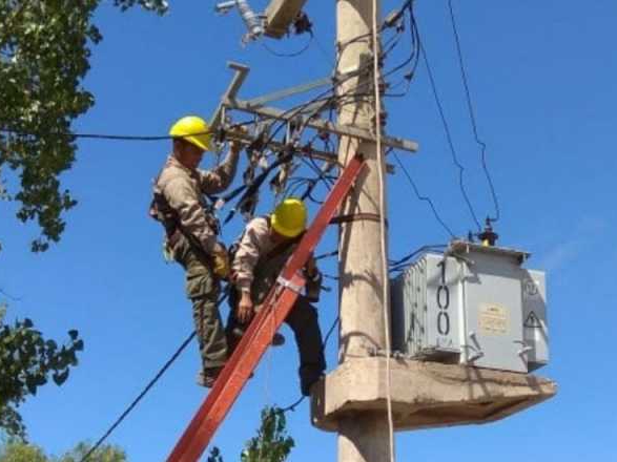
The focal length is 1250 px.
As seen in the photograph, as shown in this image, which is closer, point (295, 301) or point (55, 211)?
point (295, 301)

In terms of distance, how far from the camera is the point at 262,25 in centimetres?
769

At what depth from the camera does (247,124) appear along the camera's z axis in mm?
6800

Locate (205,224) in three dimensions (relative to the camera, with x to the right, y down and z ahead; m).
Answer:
(-0.54, -0.04, 6.63)

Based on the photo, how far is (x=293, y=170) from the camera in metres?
7.01

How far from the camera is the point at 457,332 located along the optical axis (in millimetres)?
6131

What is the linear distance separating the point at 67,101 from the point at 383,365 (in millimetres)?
5531

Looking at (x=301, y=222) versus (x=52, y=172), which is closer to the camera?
(x=301, y=222)

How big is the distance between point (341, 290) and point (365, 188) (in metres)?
0.56

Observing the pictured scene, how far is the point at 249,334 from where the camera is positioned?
6.24m

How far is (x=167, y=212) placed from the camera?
6.80 m

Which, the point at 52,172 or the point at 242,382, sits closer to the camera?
the point at 242,382

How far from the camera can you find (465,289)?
20.4 ft

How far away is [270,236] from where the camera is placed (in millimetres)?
6787

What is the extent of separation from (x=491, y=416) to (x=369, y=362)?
95cm

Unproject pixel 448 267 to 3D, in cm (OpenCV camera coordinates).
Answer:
(71, 18, 630)

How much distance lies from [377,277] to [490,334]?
63 centimetres

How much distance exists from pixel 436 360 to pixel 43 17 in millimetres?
5644

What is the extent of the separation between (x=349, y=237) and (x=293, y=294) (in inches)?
16.0

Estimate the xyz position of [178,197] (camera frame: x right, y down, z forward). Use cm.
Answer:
(-69, -18, 671)

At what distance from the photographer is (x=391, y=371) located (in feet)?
19.2
